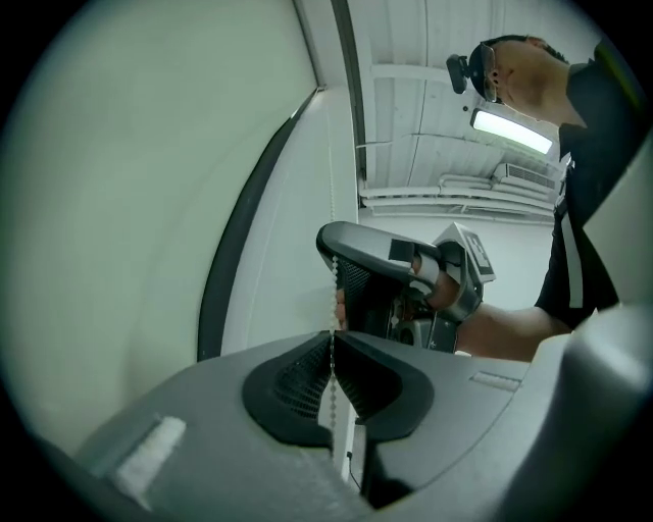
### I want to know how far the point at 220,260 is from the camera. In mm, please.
About 254 millimetres.

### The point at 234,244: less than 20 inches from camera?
Yes.

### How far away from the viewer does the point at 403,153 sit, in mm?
About 1409 millimetres.

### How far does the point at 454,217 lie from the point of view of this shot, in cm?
About 173.0 centimetres.

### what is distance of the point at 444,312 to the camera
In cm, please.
About 11.0 centimetres.

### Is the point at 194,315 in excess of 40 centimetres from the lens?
No.

